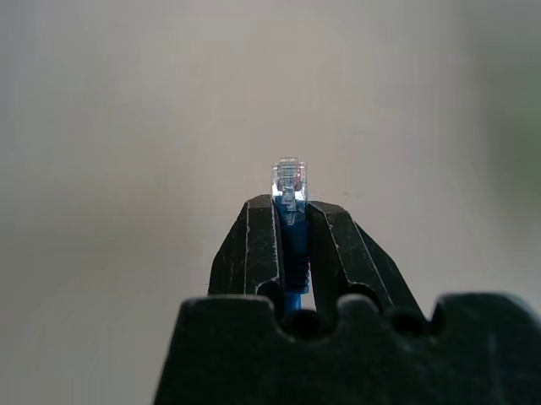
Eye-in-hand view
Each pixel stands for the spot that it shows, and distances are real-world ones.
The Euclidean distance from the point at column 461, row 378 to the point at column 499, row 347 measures 9 millimeters.
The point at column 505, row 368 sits 47 millimeters from the camera.
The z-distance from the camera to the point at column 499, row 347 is 50 millimeters.
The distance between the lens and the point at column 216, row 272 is 69 millimeters.
